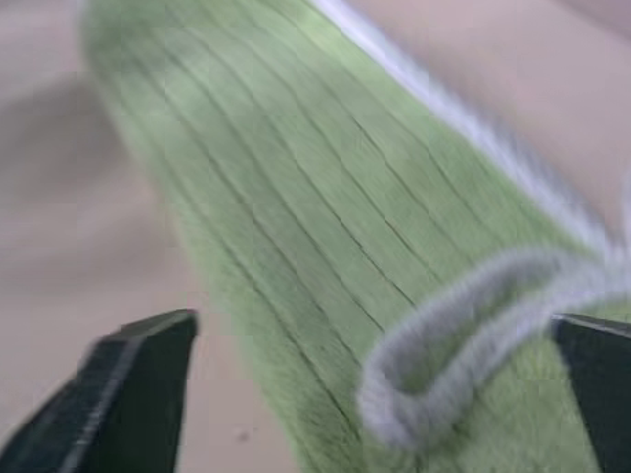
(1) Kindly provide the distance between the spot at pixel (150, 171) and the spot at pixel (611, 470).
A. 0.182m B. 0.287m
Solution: A
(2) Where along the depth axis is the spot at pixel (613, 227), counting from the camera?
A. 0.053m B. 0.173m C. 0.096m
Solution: B
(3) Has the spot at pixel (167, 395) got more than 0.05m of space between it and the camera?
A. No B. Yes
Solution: B
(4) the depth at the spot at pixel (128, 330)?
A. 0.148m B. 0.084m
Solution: B
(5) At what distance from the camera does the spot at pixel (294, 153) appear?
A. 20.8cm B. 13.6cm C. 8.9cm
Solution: A
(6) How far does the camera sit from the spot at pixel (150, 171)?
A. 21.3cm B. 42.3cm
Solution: A
